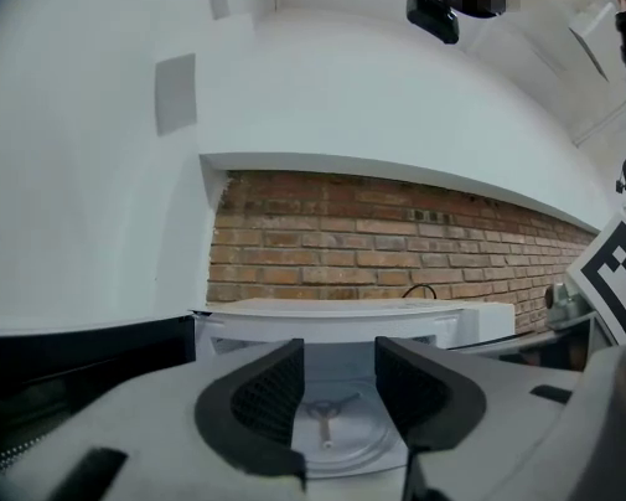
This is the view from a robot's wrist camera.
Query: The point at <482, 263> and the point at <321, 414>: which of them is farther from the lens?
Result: Checking the point at <482, 263> against the point at <321, 414>, the farther from the camera turns out to be the point at <482, 263>.
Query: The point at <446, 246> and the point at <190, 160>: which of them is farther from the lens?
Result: Checking the point at <446, 246> against the point at <190, 160>, the farther from the camera turns out to be the point at <446, 246>.
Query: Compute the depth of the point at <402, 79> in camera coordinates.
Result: Looking through the camera, the point at <402, 79> is about 51.4 cm away.
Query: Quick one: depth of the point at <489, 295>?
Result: From the viewpoint of this photo, the point at <489, 295> is 55.5 cm away.
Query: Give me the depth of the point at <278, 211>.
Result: The range from the camera to the point at <278, 211> is 62.0 cm.
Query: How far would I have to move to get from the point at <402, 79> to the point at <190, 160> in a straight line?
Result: Measured in 3D, the distance from the point at <402, 79> to the point at <190, 160> is 79.9 cm.
